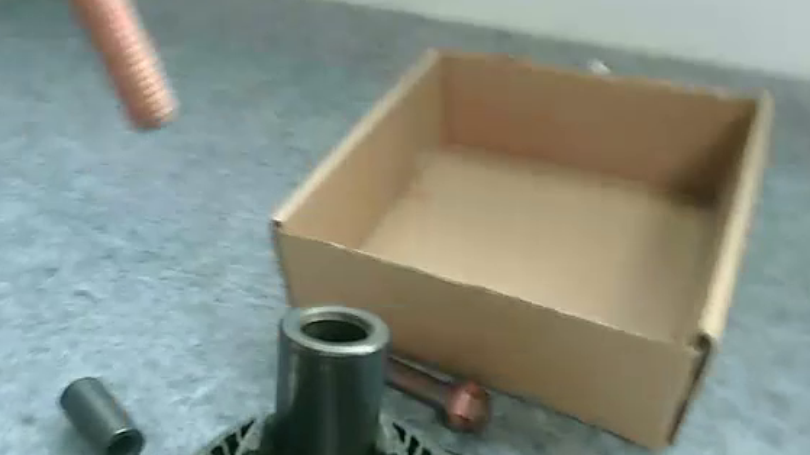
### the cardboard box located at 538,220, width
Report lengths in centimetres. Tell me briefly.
The cardboard box located at 538,220: about 15.6 cm.

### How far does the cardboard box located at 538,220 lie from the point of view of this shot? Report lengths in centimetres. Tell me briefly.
Somewhere near 30.6 cm.

